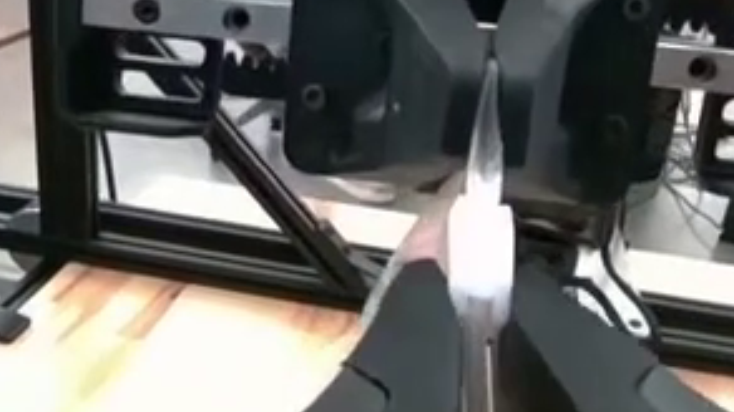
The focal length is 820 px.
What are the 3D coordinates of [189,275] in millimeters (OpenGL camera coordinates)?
(-139, -53, -648)

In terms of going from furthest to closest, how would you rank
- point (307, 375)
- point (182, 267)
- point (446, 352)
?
point (182, 267)
point (307, 375)
point (446, 352)

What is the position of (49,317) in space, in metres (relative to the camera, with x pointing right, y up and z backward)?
(-0.224, -0.078, -0.583)

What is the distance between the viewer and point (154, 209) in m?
0.699

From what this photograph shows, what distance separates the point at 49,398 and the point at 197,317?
0.408 ft

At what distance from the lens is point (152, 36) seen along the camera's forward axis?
7.47 inches

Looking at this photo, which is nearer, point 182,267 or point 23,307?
point 23,307

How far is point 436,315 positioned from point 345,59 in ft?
0.295

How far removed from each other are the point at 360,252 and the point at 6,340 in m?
0.265

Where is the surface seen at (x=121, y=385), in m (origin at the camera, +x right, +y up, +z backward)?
(-0.155, -0.113, -0.525)

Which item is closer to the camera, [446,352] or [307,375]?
[446,352]

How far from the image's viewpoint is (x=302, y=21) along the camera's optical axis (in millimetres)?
165

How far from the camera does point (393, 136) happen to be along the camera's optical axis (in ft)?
0.493

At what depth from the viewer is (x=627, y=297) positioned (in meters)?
0.607

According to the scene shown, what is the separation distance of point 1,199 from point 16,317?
6.80 inches

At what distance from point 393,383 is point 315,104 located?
0.345 feet

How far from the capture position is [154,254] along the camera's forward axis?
25.63 inches

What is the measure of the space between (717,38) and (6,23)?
12.765 ft

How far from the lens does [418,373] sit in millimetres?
74

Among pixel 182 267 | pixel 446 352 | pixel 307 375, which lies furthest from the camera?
pixel 182 267

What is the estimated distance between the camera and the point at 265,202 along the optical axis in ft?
2.024

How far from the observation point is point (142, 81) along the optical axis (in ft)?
0.642
